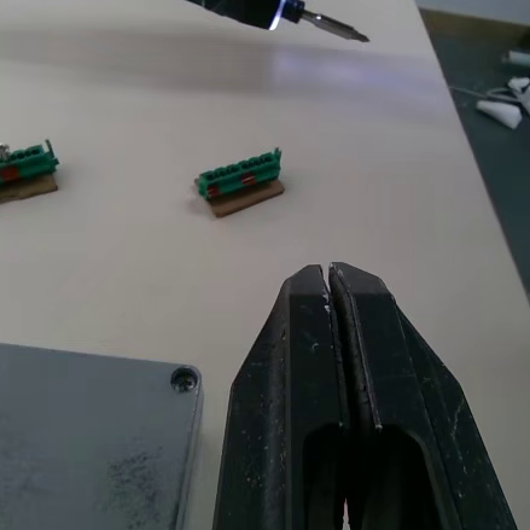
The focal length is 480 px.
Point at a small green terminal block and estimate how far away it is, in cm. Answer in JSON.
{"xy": [260, 169], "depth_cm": 25.8}
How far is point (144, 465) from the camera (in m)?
0.117
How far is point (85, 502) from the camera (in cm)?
11.0
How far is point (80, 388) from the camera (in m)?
0.127
